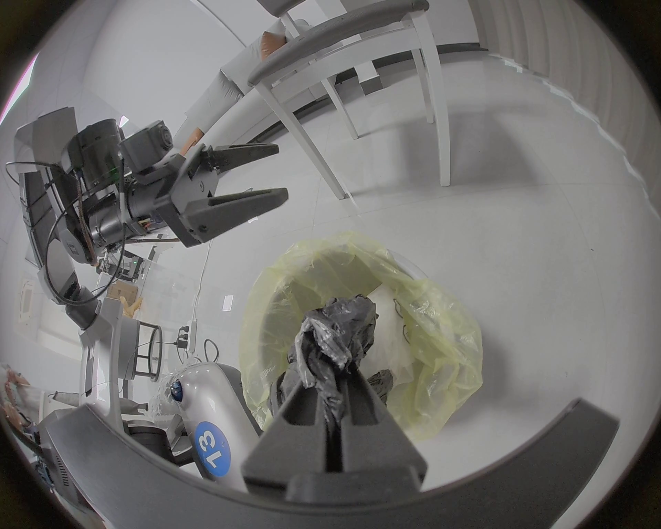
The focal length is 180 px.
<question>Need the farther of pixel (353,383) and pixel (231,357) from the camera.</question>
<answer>pixel (231,357)</answer>
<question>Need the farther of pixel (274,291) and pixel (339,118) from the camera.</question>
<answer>pixel (339,118)</answer>
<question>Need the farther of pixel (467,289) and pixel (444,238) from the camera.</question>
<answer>pixel (444,238)</answer>
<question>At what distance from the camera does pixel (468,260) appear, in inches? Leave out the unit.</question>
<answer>13.0</answer>
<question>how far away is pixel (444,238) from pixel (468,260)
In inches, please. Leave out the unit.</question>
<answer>3.0</answer>
